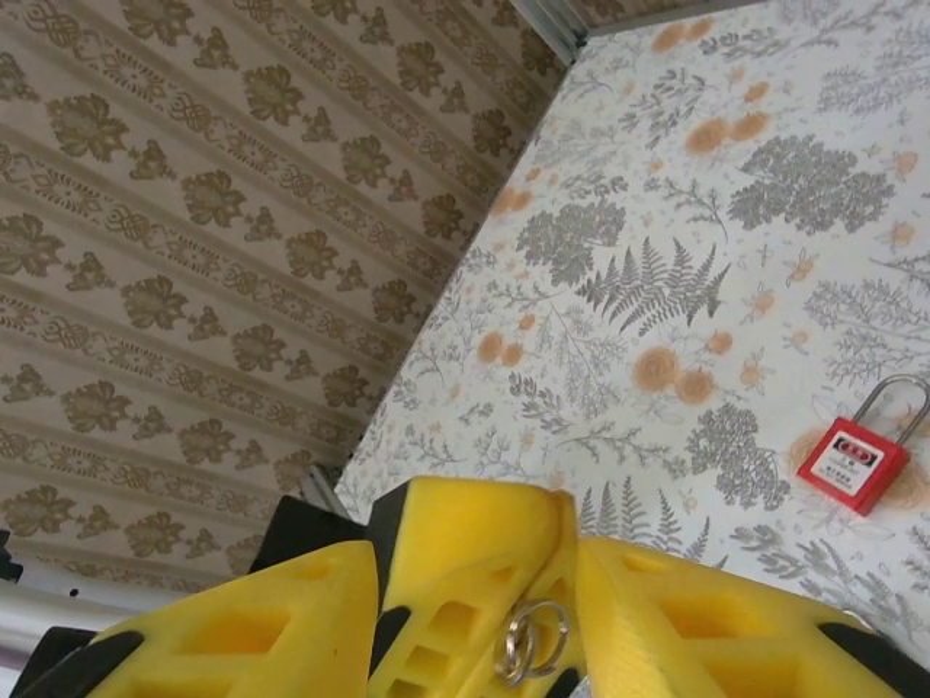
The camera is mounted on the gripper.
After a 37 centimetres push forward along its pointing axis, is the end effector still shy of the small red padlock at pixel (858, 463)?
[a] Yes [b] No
[b]

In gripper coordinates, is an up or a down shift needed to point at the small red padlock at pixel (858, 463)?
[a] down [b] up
[a]

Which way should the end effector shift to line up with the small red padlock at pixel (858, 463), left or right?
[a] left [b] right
[b]

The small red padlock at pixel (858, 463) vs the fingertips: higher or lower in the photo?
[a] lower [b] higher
[b]

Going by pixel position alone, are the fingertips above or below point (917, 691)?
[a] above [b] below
[a]

